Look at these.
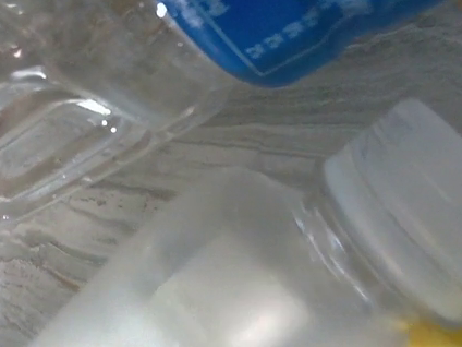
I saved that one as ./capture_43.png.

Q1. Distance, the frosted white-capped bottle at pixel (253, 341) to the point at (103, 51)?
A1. It's about 85 mm.

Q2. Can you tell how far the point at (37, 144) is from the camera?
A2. I'd estimate 124 mm.

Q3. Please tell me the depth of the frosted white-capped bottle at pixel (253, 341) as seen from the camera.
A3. Its depth is about 111 mm.

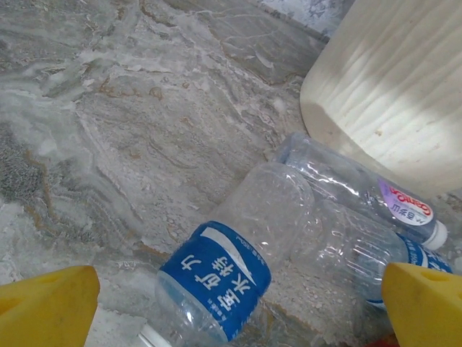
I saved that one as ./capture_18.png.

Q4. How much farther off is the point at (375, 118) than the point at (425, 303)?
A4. My estimate is 177 mm.

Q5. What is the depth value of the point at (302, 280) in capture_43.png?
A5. Its depth is about 108 mm.

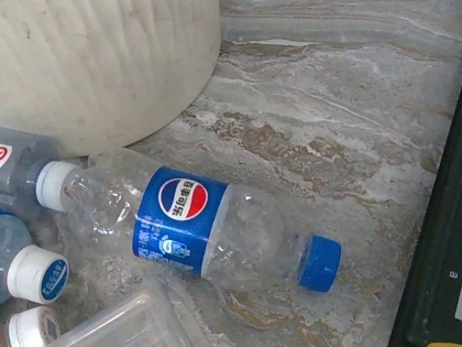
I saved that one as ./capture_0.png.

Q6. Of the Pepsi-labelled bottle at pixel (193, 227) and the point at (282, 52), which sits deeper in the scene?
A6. The point at (282, 52) lies farther out.

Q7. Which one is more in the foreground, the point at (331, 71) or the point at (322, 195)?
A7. Should be the point at (322, 195).

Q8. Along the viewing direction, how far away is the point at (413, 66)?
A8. Roughly 339 mm from the viewpoint.

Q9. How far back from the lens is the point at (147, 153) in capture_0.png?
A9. That's 320 mm.

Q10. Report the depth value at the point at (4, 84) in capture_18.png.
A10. About 231 mm from the camera.

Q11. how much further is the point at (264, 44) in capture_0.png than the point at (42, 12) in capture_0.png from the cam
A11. The point at (264, 44) in capture_0.png is 161 mm farther back.

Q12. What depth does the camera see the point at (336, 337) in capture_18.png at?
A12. I'd estimate 233 mm.

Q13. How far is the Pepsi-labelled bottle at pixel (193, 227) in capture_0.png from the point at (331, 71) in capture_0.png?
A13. The distance is about 187 mm.

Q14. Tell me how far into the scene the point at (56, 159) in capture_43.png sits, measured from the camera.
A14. The camera is 123 mm from the point at (56, 159) in capture_43.png.

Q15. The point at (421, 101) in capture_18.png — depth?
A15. Its depth is about 215 mm.

